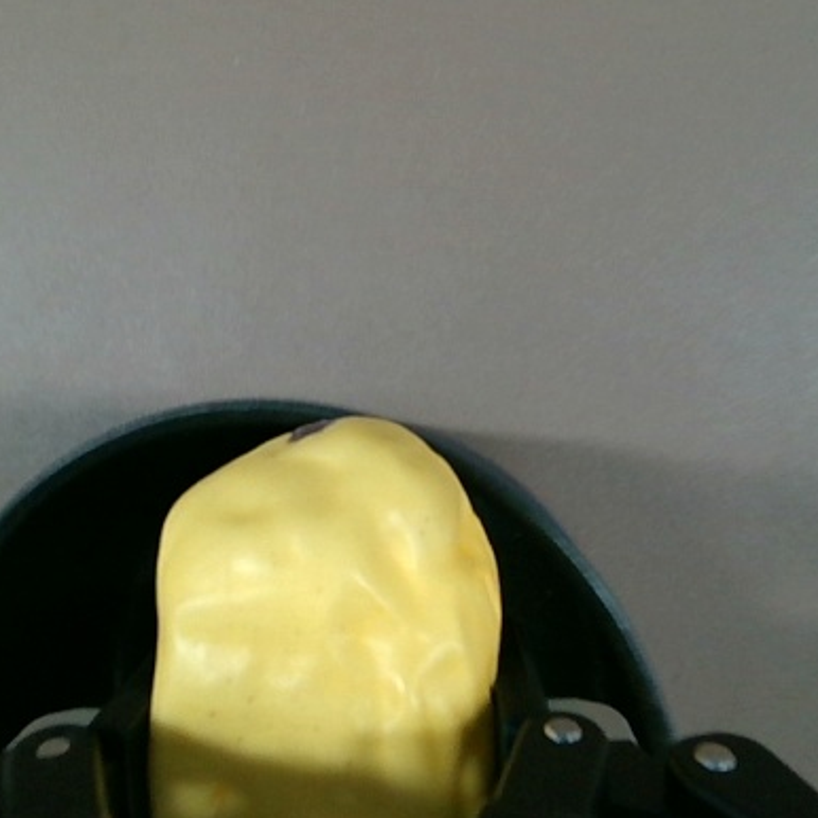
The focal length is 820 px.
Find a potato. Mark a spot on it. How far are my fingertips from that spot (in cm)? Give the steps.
Where the fingertips would meet: at (342, 657), depth ≈ 16.4 cm
Potato: at (327, 653), depth ≈ 12.2 cm
Ahead = object depth − fingertip depth = 12.2 − 16.4 = -4.2 cm
Right of the fingertips ≈ 0.0 cm
Down from the fingertips ≈ -1.6 cm
Straight-line distance = √(ahead² + right² + down²) = √((-4.2)² + 0.0² + (-1.6)²) = 4.5 cm
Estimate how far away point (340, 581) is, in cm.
12.4
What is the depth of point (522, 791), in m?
0.10
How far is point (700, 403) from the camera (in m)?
0.24
